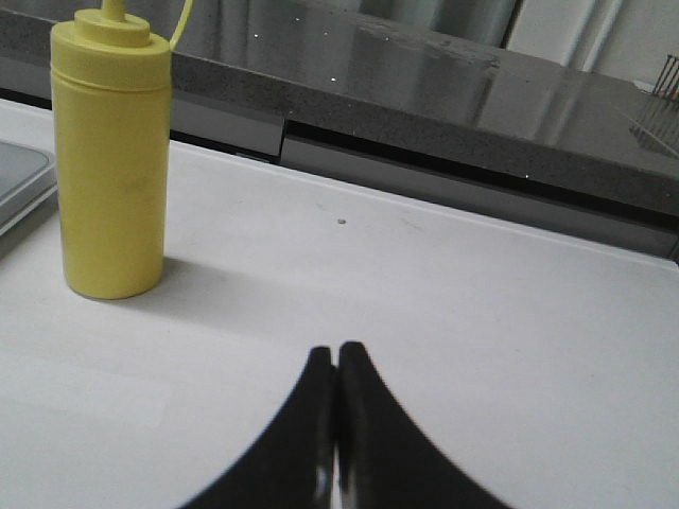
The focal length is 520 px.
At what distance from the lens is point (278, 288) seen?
399 millimetres

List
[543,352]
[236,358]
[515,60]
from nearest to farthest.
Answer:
[236,358], [543,352], [515,60]

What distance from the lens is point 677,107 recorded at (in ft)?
3.041

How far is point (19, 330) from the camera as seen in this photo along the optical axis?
311 millimetres

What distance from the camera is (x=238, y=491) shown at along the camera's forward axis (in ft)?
0.210

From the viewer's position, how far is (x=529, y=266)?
0.516m

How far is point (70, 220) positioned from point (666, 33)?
115.5cm

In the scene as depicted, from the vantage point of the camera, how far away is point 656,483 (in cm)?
31.8

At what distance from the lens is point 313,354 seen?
0.346 ft

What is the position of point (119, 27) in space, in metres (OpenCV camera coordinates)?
(-0.112, -0.111, 0.271)

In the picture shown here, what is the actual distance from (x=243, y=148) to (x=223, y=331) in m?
0.292

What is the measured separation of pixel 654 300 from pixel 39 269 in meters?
0.534

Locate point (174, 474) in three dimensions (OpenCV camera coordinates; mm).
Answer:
(-79, 113, 257)

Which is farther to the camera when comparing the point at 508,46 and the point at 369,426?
the point at 508,46

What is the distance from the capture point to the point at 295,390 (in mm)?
90

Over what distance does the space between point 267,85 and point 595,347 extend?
385 millimetres

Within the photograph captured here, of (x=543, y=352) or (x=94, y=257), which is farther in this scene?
(x=543, y=352)

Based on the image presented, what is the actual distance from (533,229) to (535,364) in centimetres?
23.6

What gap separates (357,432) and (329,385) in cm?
1.4

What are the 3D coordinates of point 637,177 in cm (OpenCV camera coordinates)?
(30.8, -6.6, 54.0)

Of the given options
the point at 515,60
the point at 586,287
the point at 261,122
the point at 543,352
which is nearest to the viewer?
the point at 543,352

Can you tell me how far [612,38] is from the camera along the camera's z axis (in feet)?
3.439

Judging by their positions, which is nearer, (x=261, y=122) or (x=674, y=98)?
(x=261, y=122)
